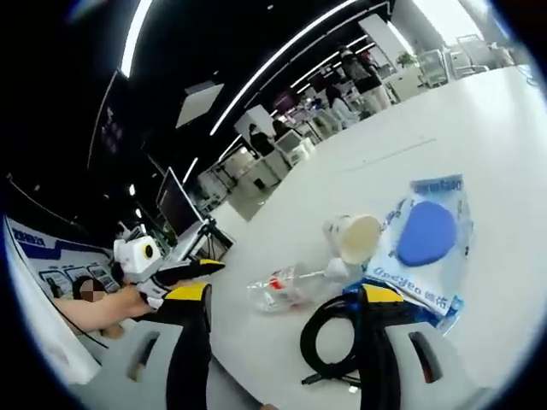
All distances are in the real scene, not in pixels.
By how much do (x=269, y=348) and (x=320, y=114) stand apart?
3.20 meters

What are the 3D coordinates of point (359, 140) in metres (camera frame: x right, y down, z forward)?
(0.315, -0.278, 0.661)

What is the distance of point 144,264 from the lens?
0.720 ft

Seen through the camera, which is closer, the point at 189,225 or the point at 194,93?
the point at 189,225

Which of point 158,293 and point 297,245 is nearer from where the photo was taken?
point 158,293

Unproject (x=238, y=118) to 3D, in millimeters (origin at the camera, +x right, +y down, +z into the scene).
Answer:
(-1332, -2729, 4904)

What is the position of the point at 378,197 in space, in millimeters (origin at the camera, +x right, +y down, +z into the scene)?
(191, -21, 327)

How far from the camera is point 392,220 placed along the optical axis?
226 millimetres

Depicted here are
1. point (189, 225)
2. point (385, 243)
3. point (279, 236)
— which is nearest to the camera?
point (385, 243)

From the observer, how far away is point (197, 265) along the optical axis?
0.30 meters

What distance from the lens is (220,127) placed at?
481.0 cm

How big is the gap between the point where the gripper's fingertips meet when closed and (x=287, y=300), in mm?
144

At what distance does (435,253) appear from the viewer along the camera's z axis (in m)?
0.14

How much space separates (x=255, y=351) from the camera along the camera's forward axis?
0.723 ft

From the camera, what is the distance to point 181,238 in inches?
29.08

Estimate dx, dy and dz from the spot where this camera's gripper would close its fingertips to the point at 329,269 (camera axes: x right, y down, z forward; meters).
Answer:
(0.051, 0.027, 0.100)

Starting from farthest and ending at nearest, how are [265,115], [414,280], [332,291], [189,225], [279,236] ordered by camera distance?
[265,115]
[189,225]
[279,236]
[332,291]
[414,280]

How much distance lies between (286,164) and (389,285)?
3678 millimetres

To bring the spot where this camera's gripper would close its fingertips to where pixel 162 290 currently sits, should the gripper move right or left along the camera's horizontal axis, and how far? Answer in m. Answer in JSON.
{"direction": "left", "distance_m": 0.192}

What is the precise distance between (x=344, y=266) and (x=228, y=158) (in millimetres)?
5173

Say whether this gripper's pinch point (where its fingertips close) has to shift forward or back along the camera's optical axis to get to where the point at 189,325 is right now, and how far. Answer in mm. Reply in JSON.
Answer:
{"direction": "back", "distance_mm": 67}

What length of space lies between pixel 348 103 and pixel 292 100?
1.11m

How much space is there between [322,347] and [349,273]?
0.12 metres

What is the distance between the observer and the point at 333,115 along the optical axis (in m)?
2.57

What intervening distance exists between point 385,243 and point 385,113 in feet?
2.80

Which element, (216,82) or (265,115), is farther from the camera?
(265,115)

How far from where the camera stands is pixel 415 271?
0.489ft
